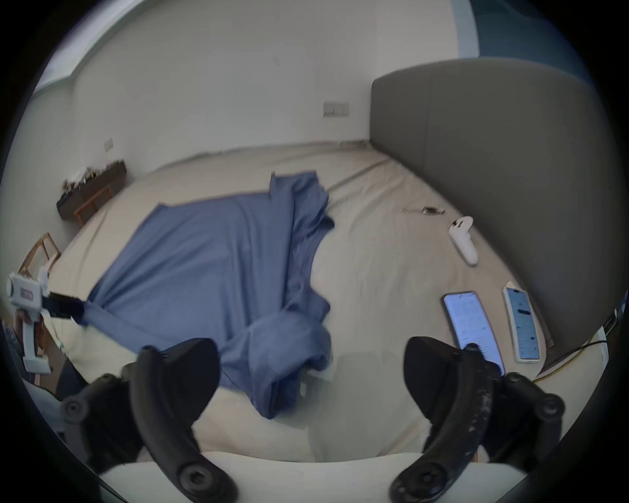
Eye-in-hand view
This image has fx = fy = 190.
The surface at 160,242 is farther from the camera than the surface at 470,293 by 12 cm.
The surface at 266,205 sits 45 cm from the camera.
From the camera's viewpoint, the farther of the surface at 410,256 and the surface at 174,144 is the surface at 174,144.
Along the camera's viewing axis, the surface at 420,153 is 64 cm out.
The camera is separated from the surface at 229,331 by 23 cm.
